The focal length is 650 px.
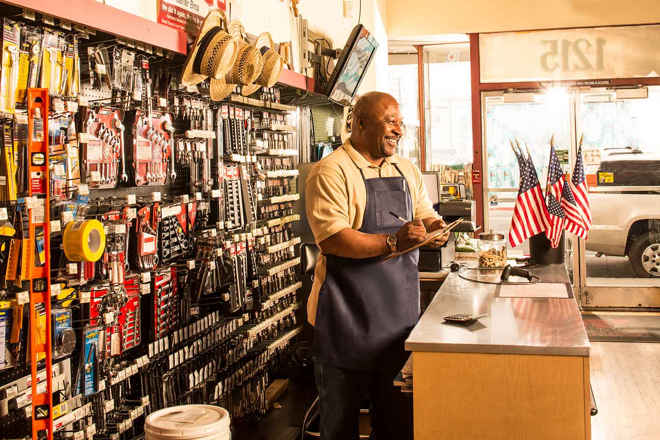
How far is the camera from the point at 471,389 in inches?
93.4

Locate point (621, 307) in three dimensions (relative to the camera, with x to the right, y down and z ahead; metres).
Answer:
(3.35, 1.00, 7.46)

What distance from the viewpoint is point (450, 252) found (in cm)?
484

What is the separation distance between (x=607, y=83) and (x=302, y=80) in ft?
14.3

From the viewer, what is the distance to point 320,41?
221 inches

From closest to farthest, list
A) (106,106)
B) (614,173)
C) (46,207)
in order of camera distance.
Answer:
(46,207) < (106,106) < (614,173)

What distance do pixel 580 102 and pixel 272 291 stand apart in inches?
189

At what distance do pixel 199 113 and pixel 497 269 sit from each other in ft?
6.70

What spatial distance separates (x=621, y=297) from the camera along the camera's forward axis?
745 cm

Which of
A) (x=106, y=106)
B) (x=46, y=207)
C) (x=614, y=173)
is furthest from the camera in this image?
(x=614, y=173)

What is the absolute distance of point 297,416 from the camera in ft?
14.3

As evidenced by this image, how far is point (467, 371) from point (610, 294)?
5810 millimetres

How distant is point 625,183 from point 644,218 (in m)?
0.46

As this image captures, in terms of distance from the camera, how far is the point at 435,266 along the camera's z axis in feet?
14.5

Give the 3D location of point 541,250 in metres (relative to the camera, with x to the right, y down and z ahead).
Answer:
(1.38, 0.20, 4.22)

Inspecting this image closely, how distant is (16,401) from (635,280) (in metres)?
7.01

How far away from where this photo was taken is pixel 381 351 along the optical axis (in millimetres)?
2832

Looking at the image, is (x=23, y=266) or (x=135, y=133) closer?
(x=23, y=266)

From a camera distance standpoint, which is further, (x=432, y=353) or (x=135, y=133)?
(x=135, y=133)

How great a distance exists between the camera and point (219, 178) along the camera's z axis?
3715 millimetres

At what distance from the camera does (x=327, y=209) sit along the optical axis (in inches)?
109

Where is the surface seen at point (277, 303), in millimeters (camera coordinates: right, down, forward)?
(-386, 615, 4762)

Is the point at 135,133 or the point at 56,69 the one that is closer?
the point at 56,69
